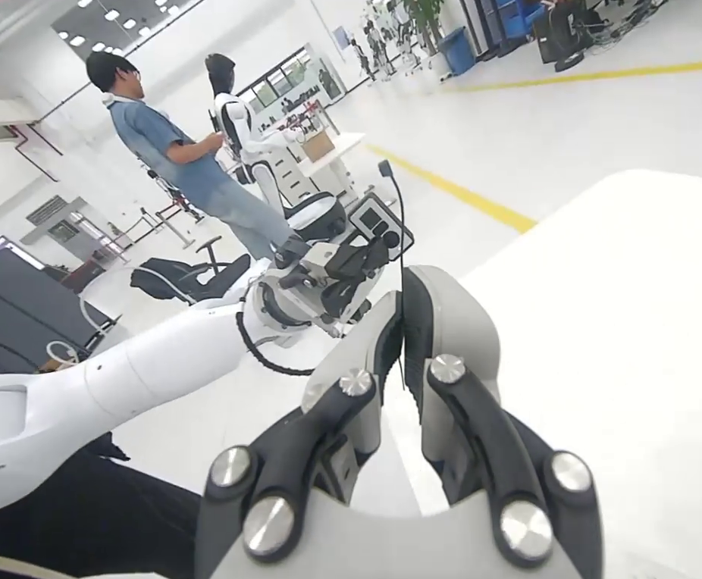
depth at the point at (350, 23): 566.1 centimetres
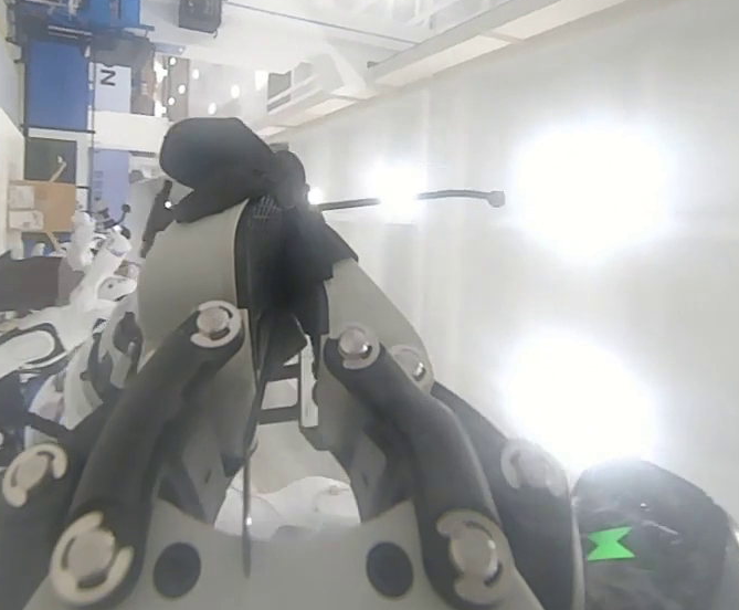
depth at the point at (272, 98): 555.5 centimetres
